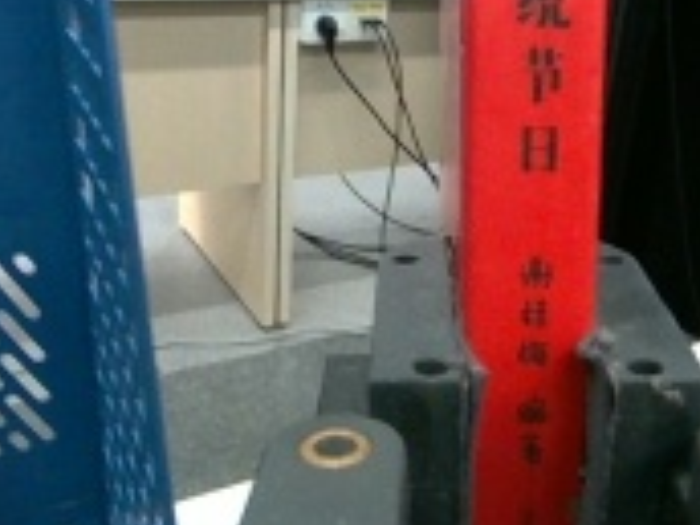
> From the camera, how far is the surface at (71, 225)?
0.33 m
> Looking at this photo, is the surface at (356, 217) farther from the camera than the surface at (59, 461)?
yes
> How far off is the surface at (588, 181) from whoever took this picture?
0.08 m
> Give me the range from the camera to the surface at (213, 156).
1.65 m
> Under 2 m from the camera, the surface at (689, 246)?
yes
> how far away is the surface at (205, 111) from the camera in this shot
1.59 m
